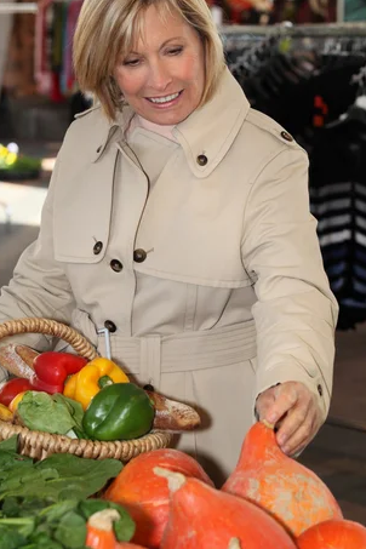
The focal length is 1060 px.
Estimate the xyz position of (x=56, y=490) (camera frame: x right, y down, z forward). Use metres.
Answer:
(-0.17, 0.28, 1.40)

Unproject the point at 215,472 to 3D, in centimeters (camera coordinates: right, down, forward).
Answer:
(7, 42, 223)

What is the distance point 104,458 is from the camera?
159 cm

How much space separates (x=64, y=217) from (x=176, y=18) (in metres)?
0.49

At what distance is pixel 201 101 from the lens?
2094 mm

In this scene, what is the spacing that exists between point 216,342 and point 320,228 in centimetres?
184

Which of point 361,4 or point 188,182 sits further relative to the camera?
point 361,4

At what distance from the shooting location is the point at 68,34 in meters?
7.94

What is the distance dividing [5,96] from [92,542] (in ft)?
45.5

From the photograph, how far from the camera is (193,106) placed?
81.9 inches

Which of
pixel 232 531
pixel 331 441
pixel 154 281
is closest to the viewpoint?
pixel 232 531

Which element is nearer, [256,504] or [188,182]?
[256,504]

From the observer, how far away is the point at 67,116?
15002 millimetres

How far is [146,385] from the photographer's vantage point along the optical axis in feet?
6.88

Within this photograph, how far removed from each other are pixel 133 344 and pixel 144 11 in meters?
0.66

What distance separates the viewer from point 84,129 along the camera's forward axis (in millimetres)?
2295

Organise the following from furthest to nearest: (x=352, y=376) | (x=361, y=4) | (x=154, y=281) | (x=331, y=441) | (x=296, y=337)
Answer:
(x=361, y=4), (x=352, y=376), (x=331, y=441), (x=154, y=281), (x=296, y=337)

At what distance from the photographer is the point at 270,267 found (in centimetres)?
197

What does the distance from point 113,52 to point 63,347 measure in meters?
0.62

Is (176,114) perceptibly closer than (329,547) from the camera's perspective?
No

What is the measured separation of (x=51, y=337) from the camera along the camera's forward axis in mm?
2193

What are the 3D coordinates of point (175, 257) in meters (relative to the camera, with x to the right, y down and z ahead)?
(-0.02, -0.03, 2.08)

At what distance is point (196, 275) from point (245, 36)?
293cm
